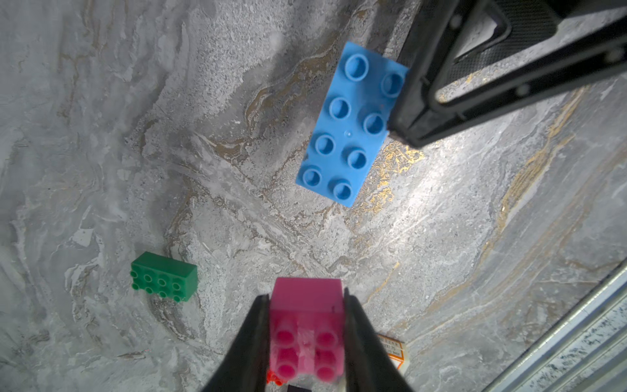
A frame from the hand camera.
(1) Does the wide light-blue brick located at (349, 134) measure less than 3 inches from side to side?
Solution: Yes
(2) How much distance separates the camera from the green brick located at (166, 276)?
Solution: Approx. 9.1 inches
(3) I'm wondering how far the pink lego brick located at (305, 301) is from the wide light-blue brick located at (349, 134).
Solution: Approx. 2.9 inches
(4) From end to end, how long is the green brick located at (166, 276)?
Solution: Approx. 2.8 inches
